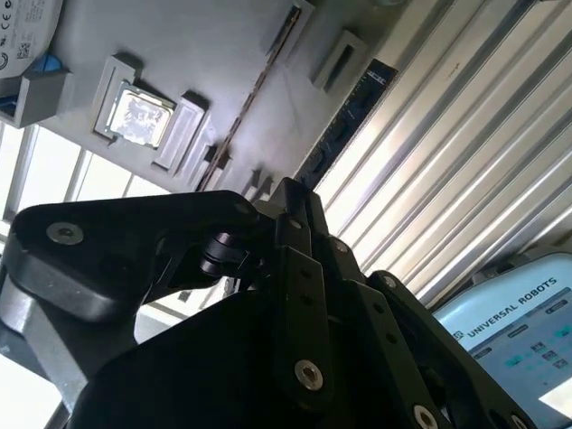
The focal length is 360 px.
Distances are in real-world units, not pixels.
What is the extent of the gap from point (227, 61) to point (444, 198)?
0.19 meters

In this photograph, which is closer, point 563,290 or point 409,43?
point 409,43

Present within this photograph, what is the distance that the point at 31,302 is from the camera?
6.7 centimetres

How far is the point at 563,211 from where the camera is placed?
0.917 feet

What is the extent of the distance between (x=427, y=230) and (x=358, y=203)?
6.4 centimetres

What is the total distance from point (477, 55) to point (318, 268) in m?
0.21

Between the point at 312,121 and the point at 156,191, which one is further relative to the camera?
the point at 156,191

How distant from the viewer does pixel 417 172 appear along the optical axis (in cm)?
26.6

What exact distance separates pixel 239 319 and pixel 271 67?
186mm

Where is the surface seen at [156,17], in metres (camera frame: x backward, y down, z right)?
(-0.212, -0.118, -0.078)

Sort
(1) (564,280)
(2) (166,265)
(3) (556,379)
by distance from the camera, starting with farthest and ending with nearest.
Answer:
(3) (556,379), (1) (564,280), (2) (166,265)

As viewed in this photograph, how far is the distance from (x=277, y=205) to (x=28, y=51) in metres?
0.18

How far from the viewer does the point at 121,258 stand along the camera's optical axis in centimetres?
7.4

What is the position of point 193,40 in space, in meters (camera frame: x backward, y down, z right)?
(-0.218, -0.107, -0.057)

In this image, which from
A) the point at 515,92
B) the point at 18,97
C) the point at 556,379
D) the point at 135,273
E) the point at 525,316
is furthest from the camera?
the point at 556,379

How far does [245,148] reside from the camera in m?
0.25

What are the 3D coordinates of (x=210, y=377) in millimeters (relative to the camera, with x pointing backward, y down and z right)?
(-63, 29, -13)

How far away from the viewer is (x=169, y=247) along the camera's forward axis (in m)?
0.09

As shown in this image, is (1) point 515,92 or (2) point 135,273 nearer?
(2) point 135,273

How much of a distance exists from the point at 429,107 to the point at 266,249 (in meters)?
0.19

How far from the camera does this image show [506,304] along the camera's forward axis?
0.932ft

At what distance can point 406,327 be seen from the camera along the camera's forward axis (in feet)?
0.33

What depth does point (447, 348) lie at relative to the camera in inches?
3.63
